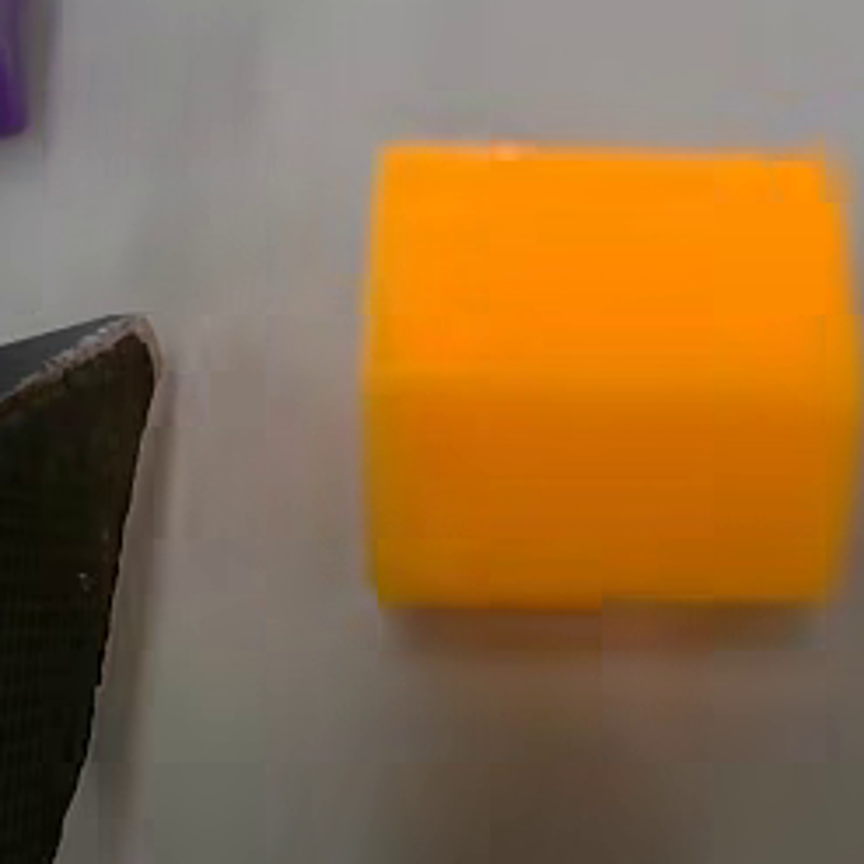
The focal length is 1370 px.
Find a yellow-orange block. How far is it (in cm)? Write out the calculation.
Position in the image: (617, 383)
Edge pixels: (610, 601), (620, 153)
Size in pixels = √((620 - 610)² + (601 - 153)²) = 448 px
Real size ≈ 2.9 cm
Distance from the camera = focal length × real size / size in pixels = 1370 × 2.9 / 448 = 8.9 cm
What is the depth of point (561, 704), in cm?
9.4
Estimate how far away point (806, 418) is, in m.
0.08
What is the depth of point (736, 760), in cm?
9.2
